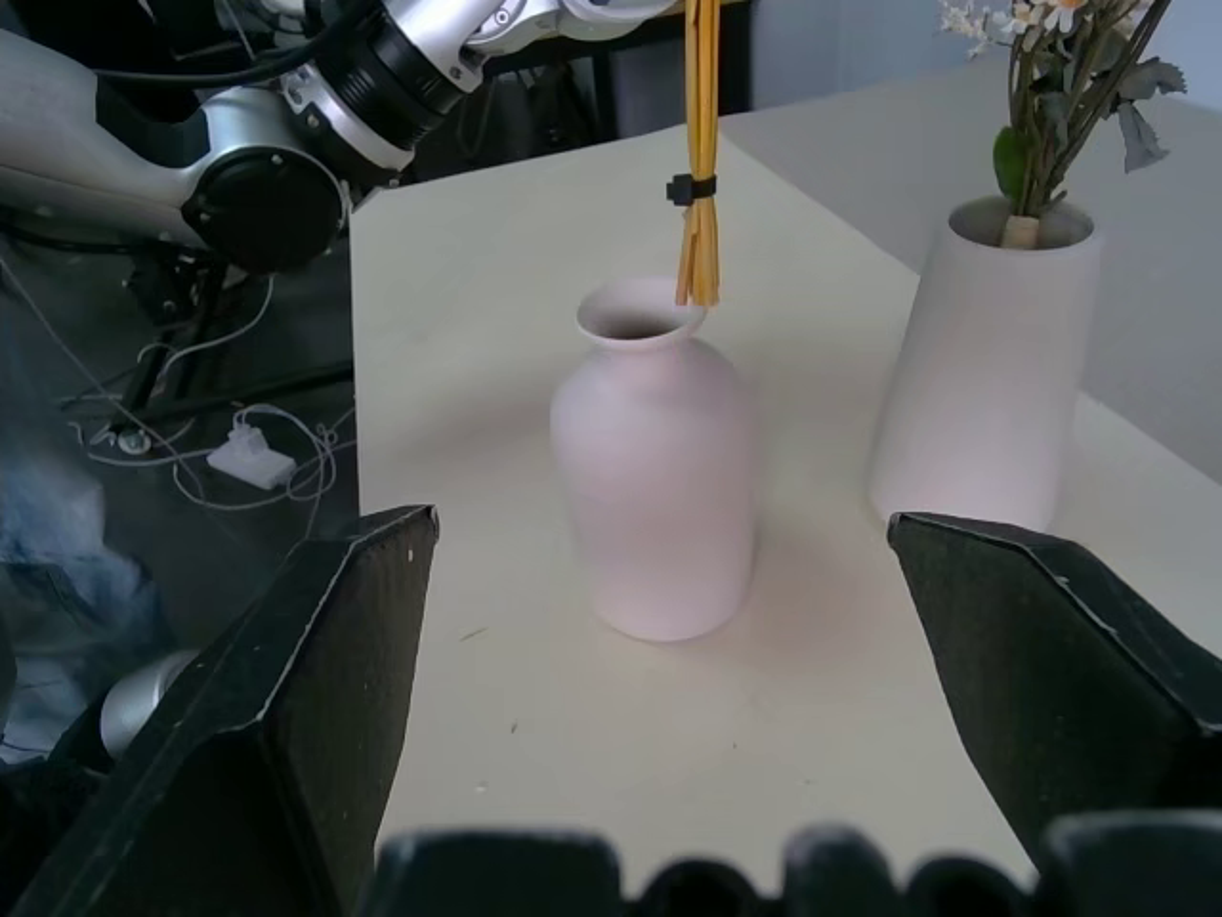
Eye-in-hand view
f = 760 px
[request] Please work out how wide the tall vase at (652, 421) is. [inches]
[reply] My estimate is 2.8 inches.
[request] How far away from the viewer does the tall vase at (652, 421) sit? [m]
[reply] I'd estimate 0.248 meters.
